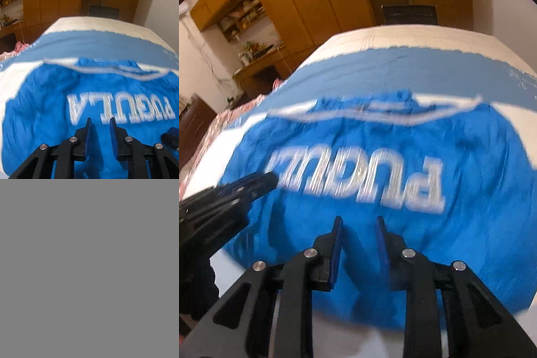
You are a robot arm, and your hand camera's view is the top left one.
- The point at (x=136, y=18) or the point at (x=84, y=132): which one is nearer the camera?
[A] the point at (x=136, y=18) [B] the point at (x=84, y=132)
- [B]
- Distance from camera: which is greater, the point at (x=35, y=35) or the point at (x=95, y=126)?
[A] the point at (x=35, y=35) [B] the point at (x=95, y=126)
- [A]
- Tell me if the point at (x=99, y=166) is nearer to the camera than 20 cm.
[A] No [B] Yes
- [B]
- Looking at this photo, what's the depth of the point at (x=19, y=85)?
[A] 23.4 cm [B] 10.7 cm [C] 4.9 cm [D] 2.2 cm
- [A]
